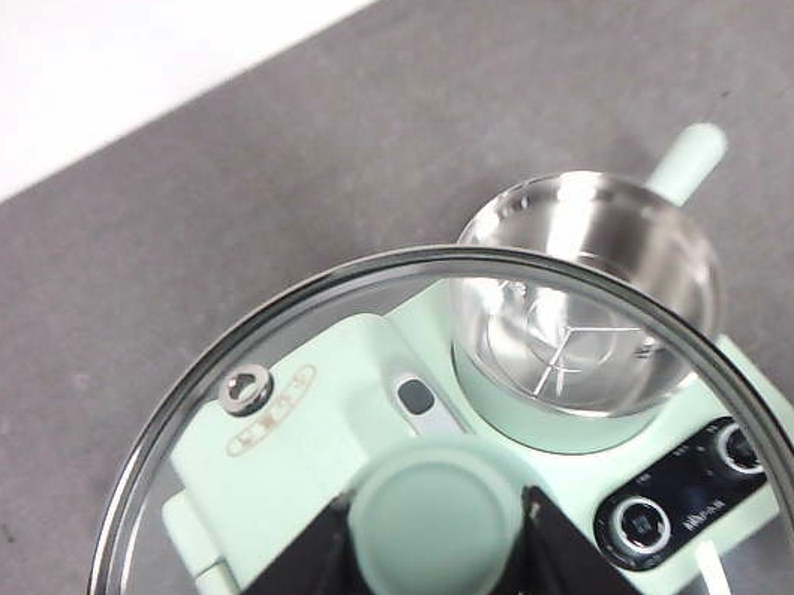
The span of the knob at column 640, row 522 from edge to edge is 3.4cm.
